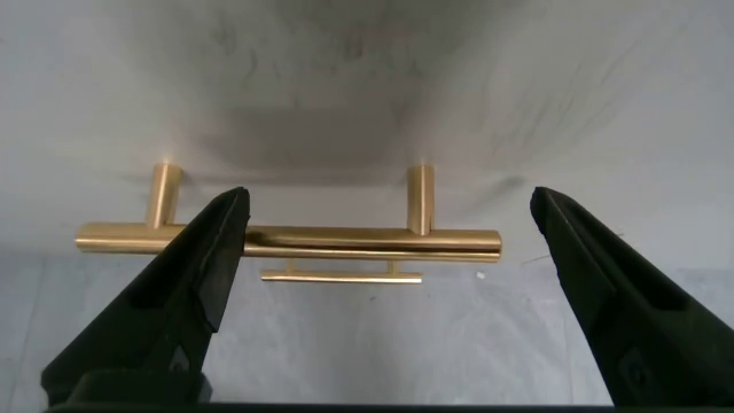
Query: For the log: distance between point [413, 341] and point [334, 321]?
a: 2.2 in
b: 4.7 in
Result: b
Query: Give me the range from the camera to point [254, 275].
a: 15.2 in
b: 34.5 in
c: 22.9 in
d: 51.9 in
Result: c
Query: In this picture, how far from the camera is point [334, 321]?
a: 10.5 in
b: 2.4 in
c: 5.0 in
d: 22.1 in
Result: d
